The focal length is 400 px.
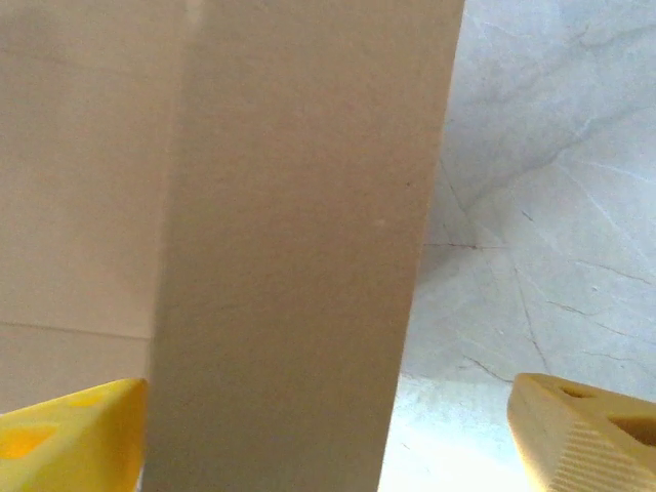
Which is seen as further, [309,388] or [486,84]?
[486,84]

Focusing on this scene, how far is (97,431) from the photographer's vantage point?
74mm

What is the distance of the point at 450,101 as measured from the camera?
180 mm

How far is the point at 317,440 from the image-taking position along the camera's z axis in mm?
77

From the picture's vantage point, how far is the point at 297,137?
0.069 meters

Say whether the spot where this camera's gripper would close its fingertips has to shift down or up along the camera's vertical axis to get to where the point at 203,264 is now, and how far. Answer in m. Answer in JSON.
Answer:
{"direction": "up", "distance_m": 0.032}

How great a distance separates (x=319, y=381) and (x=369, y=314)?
1.6 cm

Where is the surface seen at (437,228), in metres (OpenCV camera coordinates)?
(0.050, -0.009, 0.177)

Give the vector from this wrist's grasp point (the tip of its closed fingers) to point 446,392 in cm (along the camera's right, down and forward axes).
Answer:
(4.9, 2.5, 7.3)

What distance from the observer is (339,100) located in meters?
0.069

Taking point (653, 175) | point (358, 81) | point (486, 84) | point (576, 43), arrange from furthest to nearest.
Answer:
point (486, 84)
point (576, 43)
point (653, 175)
point (358, 81)

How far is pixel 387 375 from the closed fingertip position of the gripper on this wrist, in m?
0.023

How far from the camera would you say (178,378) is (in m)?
0.074

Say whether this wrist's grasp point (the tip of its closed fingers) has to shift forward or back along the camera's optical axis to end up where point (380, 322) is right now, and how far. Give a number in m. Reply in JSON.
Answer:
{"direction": "back", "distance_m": 0.018}

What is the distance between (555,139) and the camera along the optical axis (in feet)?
0.482

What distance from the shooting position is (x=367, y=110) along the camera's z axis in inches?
2.73

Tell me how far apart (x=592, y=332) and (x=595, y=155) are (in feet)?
0.198

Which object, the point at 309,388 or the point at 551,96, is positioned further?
the point at 551,96

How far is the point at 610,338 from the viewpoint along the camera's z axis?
0.129 meters

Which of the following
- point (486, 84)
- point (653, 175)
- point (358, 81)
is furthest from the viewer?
point (486, 84)

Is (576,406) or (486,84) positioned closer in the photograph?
(576,406)

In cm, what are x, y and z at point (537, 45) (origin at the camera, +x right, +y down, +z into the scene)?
(8.4, -7.9, 15.6)

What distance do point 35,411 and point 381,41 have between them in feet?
0.301

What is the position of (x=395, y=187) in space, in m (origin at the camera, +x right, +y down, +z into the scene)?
(0.013, -0.011, 0.072)

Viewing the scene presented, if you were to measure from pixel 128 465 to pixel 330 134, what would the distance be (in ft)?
0.262

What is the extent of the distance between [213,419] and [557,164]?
0.465ft

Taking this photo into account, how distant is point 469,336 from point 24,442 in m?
0.144
